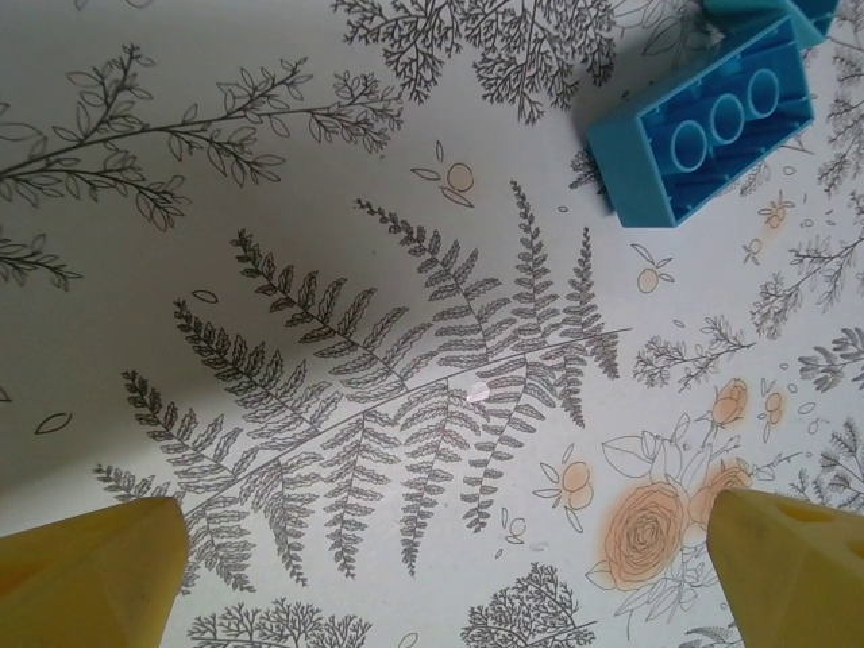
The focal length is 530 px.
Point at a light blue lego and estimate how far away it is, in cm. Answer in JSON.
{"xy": [685, 138], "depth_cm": 14.1}
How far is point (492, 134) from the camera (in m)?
0.14
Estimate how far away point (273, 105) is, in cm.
11.4
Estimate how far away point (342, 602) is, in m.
0.14
